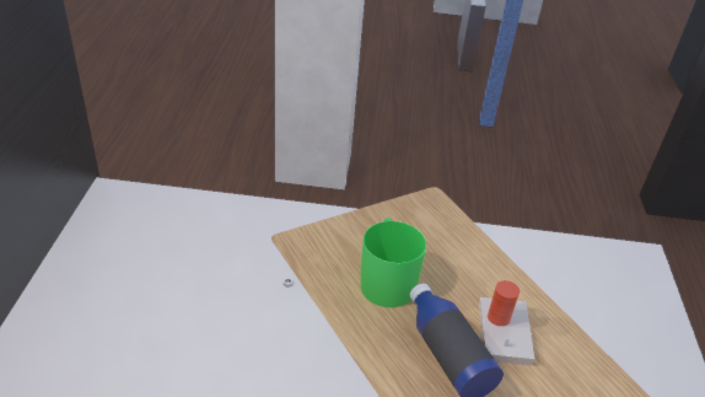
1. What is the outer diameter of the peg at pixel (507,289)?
33 mm
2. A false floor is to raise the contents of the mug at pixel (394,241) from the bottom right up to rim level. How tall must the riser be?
88 mm
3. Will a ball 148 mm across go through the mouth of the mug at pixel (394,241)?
no
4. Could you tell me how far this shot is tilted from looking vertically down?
52 degrees
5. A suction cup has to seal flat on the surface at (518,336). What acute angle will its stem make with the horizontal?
90 degrees
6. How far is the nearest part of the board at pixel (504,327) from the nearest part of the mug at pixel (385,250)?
93 mm
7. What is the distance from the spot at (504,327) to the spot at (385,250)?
206 mm
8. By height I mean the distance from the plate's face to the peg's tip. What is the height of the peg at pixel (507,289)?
57 mm
